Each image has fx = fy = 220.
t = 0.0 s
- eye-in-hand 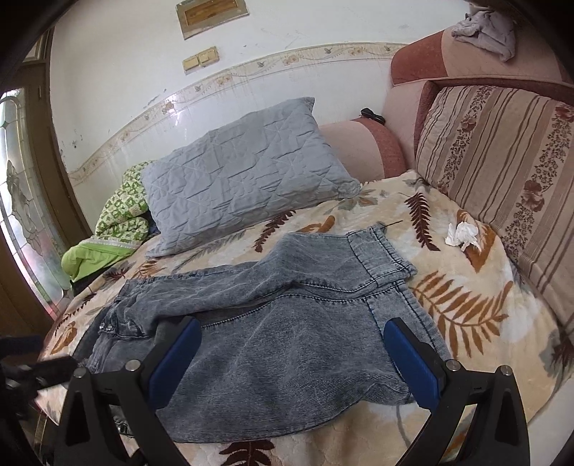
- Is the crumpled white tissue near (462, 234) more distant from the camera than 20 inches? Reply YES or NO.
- NO
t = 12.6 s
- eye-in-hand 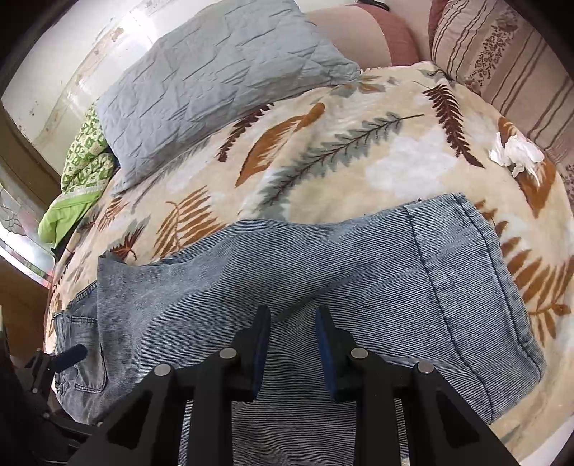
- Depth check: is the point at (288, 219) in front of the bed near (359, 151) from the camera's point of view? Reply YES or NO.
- YES
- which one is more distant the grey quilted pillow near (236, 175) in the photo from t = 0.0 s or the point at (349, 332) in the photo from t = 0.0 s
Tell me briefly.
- That's the grey quilted pillow near (236, 175) in the photo from t = 0.0 s.
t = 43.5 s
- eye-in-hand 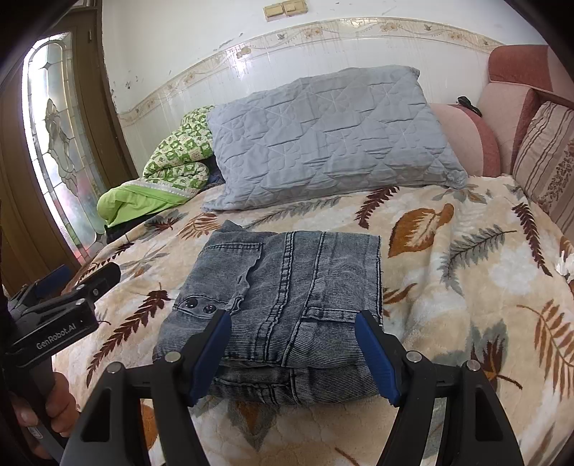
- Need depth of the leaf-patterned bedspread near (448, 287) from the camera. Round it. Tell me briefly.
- I'd say 7 inches.
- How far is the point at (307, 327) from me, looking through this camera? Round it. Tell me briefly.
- The point at (307, 327) sits about 6 inches away.
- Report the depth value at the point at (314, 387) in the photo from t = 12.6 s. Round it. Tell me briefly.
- Looks like 4 inches.
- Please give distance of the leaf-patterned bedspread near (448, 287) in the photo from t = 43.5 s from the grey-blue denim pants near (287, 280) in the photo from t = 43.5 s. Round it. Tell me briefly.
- Approximately 7 inches.
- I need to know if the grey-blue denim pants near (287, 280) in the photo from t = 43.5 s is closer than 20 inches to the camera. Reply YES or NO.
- YES
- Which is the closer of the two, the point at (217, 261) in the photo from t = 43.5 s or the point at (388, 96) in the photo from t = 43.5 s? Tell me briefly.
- The point at (217, 261) in the photo from t = 43.5 s is in front.
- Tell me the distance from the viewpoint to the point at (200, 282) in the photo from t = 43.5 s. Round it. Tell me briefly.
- 10 inches, roughly.
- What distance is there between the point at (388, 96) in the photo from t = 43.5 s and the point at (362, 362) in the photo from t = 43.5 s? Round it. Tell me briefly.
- Estimated: 22 inches.
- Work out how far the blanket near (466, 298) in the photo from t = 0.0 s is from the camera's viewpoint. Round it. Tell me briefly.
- 9 inches.
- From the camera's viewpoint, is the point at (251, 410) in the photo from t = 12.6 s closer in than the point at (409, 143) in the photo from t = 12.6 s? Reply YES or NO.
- YES
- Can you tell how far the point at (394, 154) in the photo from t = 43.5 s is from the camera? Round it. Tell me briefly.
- The point at (394, 154) in the photo from t = 43.5 s sits about 16 inches away.
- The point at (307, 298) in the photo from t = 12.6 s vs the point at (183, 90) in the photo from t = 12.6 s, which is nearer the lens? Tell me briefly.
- Closer: the point at (307, 298) in the photo from t = 12.6 s
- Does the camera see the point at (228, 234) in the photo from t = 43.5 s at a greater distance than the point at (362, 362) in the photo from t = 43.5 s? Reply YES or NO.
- YES
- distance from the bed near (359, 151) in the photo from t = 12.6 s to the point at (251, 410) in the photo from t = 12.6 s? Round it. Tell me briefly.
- They're about 11 inches apart.
